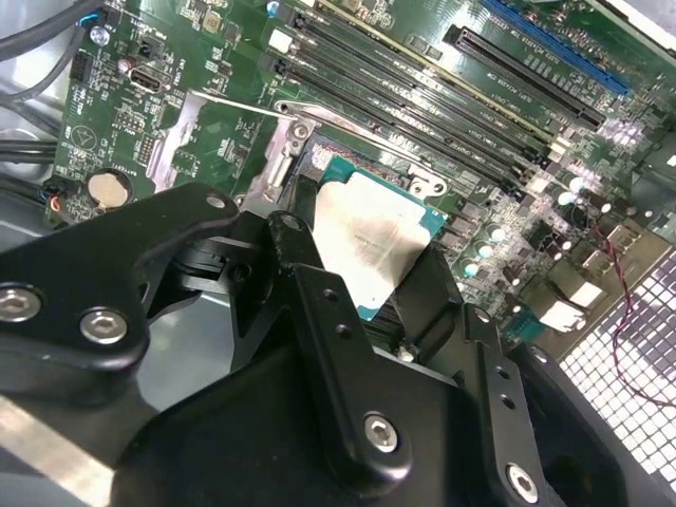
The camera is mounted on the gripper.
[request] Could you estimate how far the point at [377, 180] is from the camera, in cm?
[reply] about 13.7cm
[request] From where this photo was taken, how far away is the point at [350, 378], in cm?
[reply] about 6.8cm
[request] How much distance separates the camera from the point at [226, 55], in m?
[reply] about 0.197m
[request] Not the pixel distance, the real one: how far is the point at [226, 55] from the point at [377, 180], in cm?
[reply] about 11.3cm
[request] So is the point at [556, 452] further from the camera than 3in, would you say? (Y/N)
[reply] Y
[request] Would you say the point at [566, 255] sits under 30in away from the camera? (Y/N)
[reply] Y
